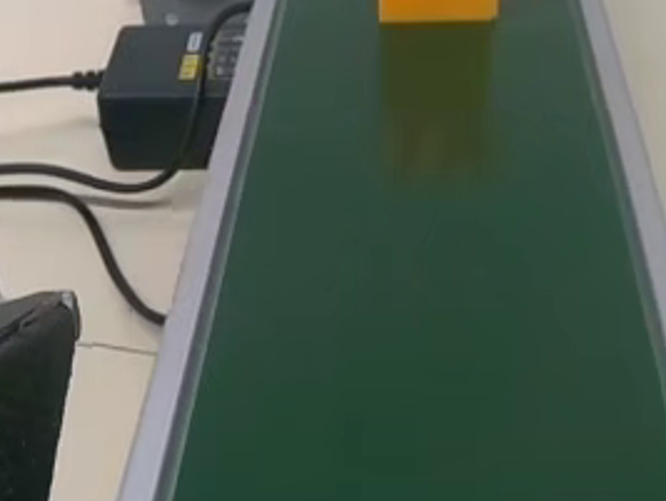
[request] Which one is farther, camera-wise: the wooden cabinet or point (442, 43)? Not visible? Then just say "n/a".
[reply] n/a
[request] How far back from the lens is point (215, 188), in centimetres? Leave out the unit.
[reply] 22.0
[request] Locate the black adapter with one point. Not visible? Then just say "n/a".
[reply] (170, 90)
